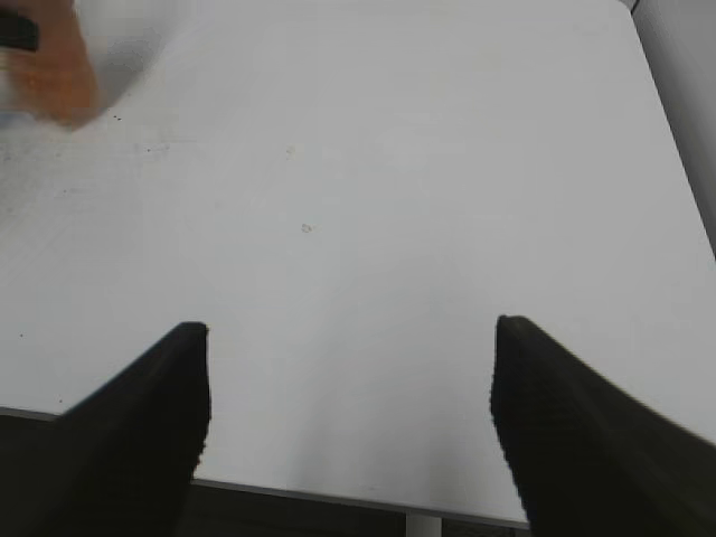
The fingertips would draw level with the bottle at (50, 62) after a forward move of 35.4 cm.
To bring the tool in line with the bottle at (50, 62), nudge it left.
